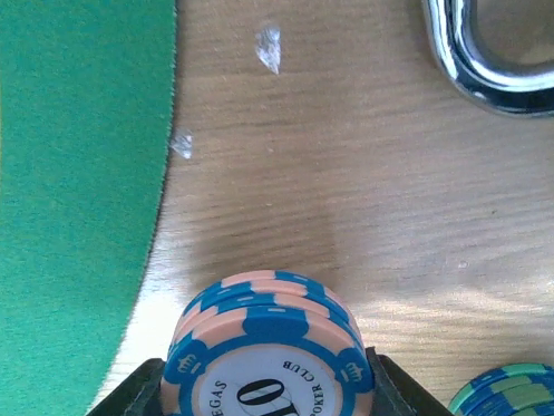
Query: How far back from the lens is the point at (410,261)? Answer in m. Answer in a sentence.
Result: The depth of the point at (410,261) is 0.108 m.
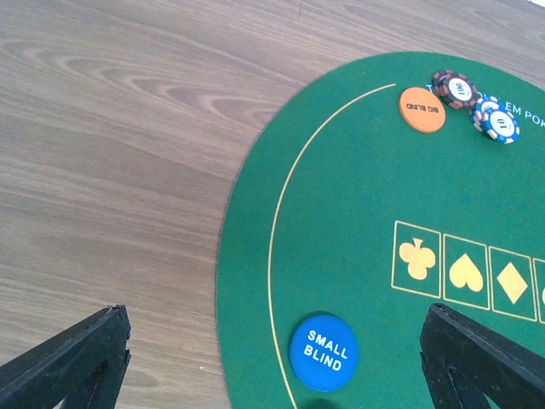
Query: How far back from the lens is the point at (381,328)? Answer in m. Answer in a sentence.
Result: The depth of the point at (381,328) is 0.242 m.
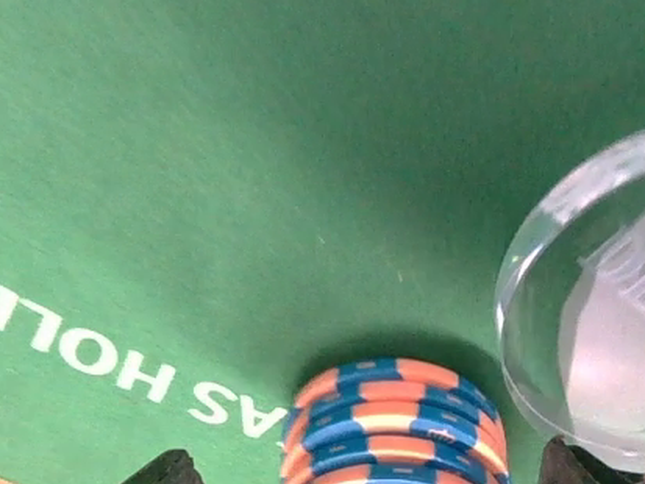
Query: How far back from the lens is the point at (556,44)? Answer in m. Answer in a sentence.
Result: The depth of the point at (556,44) is 0.074 m.
